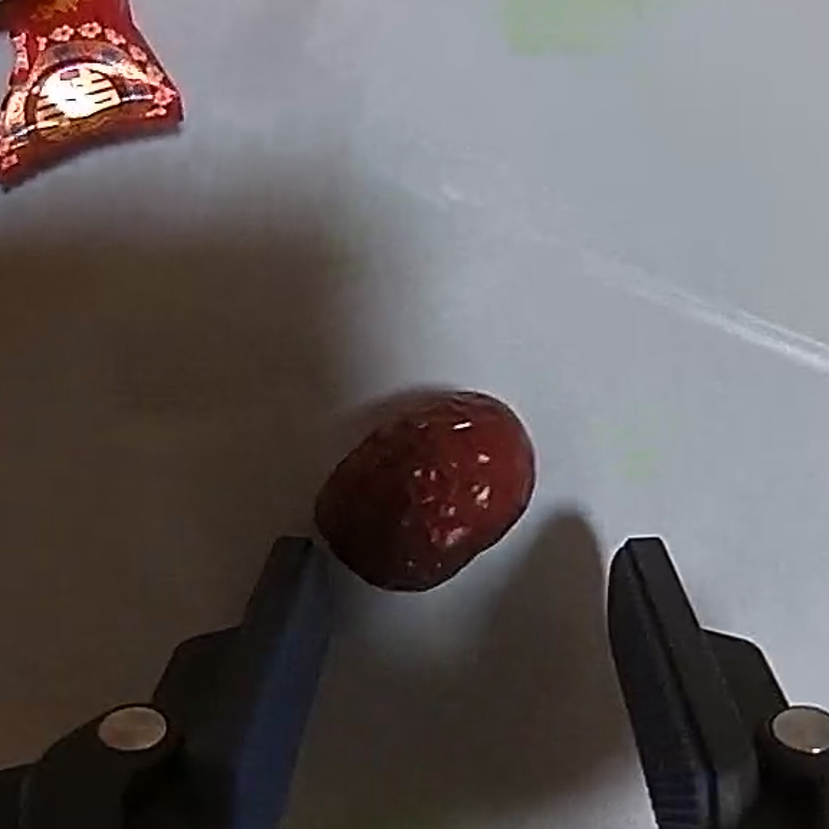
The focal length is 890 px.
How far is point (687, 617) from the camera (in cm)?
10.0
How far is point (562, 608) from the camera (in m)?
0.133
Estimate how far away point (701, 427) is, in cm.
14.8
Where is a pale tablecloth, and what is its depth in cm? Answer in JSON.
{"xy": [775, 42], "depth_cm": 18.4}
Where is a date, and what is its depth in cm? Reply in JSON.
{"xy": [425, 490], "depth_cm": 12.2}
